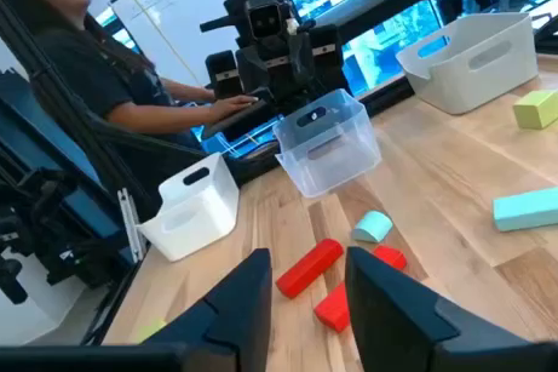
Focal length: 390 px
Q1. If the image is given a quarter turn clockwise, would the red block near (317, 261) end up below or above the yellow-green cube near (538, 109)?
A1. Above.

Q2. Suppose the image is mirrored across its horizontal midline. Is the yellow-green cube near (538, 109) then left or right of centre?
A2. Right.

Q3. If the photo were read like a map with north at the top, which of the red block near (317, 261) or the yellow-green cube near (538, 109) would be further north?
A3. The yellow-green cube.

